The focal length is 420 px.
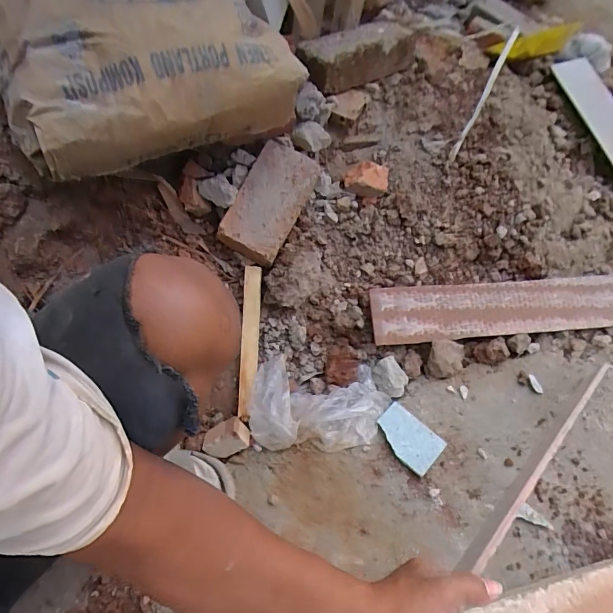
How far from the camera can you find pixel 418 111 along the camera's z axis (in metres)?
0.810

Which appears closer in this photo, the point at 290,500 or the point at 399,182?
the point at 290,500

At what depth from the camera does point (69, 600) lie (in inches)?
20.73

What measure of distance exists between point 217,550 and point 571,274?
78.8 centimetres

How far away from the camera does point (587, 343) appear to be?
0.764 metres

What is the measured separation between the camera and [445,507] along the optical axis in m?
0.605

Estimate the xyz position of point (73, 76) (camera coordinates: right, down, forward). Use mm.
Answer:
(-265, -263, 479)

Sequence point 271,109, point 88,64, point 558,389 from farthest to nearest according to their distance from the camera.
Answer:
point 558,389 > point 271,109 > point 88,64

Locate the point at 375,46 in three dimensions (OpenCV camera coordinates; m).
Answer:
(0.125, -0.467, 0.756)

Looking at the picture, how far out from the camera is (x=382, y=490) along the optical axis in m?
0.617

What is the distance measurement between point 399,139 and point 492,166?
19.3cm

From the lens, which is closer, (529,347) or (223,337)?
(223,337)

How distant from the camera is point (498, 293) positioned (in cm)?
75.7

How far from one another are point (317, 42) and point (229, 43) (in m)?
0.321

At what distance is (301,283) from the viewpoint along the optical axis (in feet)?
2.319

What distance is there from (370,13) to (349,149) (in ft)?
1.430

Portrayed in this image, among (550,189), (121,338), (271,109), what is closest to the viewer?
(121,338)

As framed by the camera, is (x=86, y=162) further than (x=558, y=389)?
No

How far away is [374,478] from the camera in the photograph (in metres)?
0.628

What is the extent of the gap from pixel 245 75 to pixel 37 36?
24.3 cm

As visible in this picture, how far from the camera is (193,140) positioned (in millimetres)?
562

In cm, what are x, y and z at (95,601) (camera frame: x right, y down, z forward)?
(-26.3, 36.7, 52.4)

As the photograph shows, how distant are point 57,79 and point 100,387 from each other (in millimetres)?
393
